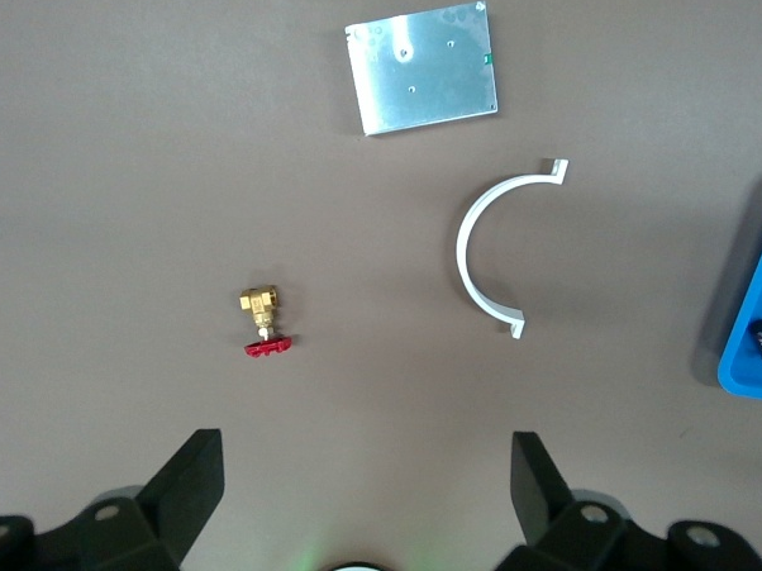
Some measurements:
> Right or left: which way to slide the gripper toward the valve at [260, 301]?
Left.
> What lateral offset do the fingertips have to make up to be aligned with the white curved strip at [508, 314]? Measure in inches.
Right: 5.2 in.
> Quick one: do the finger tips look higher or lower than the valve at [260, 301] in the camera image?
Lower.
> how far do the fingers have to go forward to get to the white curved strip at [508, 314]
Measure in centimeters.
38.3 cm.
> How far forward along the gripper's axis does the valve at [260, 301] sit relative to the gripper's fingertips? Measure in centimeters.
37.7 cm.
